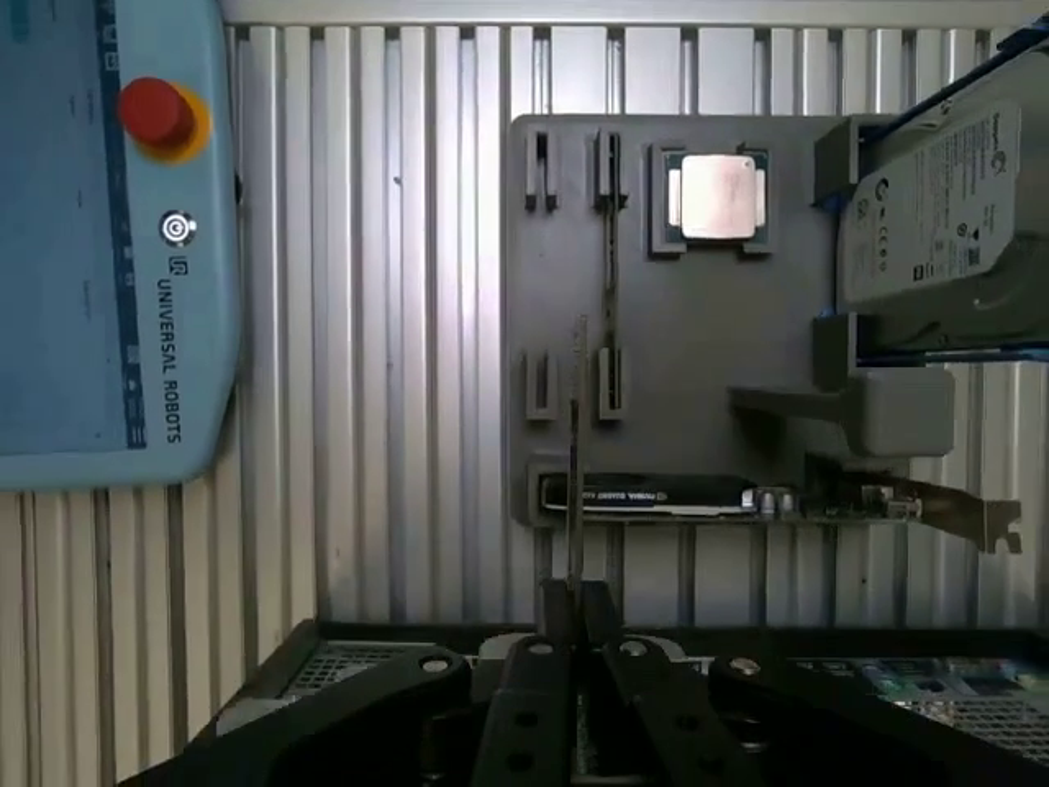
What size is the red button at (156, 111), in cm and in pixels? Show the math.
Physical size ≈ 2.9 cm
Endpoints: (156, 79), (156, 146)
Size in pixels = 146 - 79 = 67 px
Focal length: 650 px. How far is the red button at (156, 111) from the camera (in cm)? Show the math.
Depth = focal length * physical size / size in pixels = 650 * 2.9 / 67 = 28.1 cm
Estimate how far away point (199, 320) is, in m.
0.311
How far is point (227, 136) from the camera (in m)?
0.312
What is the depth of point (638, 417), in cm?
34.2
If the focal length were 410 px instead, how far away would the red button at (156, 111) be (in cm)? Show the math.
Depth = focal length * physical size / size in pixels = 410 * 2.9 / 67 = 17.7 cm
